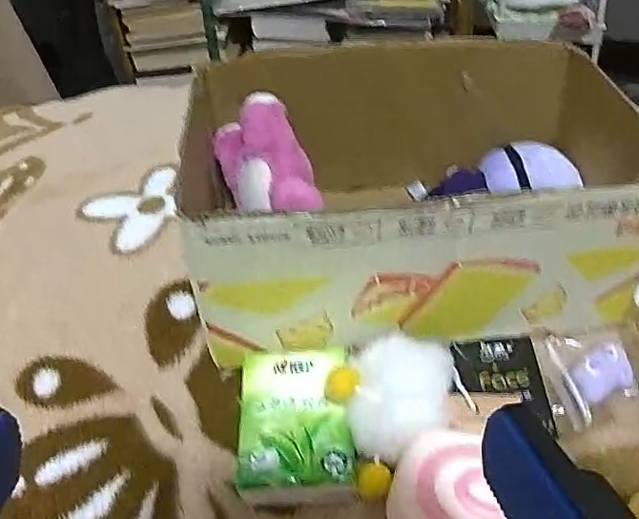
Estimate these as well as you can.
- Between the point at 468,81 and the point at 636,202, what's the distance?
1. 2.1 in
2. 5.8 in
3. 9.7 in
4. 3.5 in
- 2
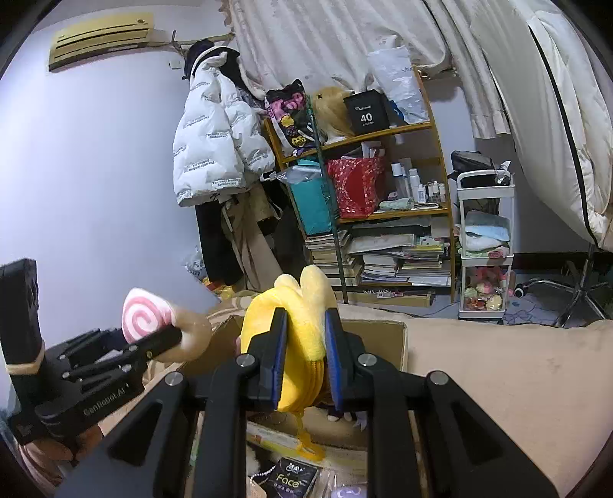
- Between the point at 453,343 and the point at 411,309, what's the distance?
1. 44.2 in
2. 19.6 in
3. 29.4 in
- 3
